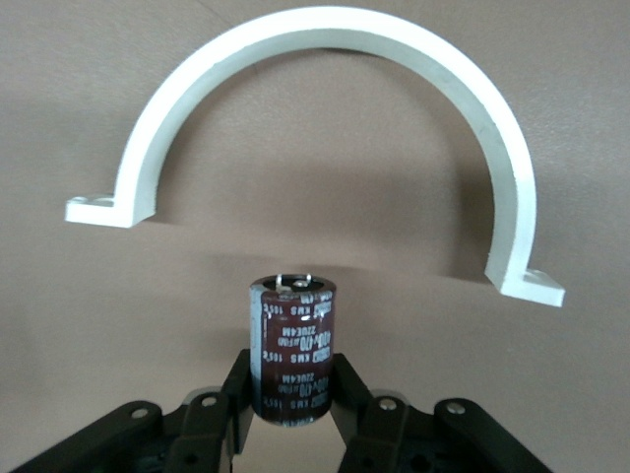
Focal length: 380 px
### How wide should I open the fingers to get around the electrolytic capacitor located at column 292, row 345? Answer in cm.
2.8 cm

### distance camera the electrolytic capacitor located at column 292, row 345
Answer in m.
0.123 m

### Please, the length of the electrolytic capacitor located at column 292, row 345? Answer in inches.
2.0 in

